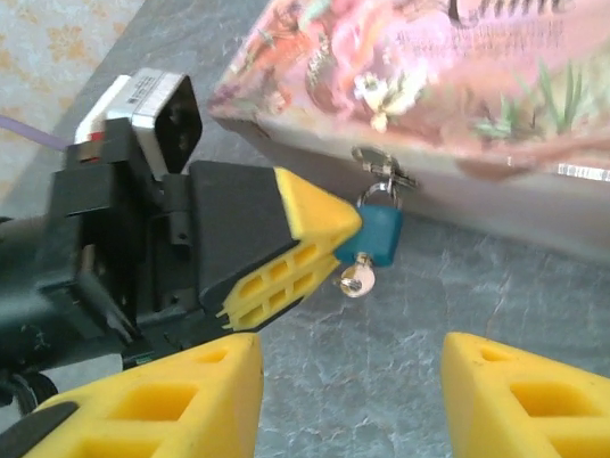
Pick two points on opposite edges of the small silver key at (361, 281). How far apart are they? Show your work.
Real size ≈ 1.3 cm
Edge pixels: (347, 268), (369, 289)
Apparent size = √((369 − 347)² + (289 − 268)²) = 30 px
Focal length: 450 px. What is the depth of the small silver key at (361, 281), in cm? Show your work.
Distance from the camera = focal length × real size ÷ apparent size = 450 × 1.3 ÷ 30 = 19.5 cm
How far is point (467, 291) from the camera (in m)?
0.221
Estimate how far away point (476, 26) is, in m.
0.186
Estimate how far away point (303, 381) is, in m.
0.241
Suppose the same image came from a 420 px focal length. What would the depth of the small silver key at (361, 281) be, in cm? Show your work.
Distance from the camera = focal length × real size ÷ apparent size = 420 × 1.3 ÷ 30 = 18.2 cm
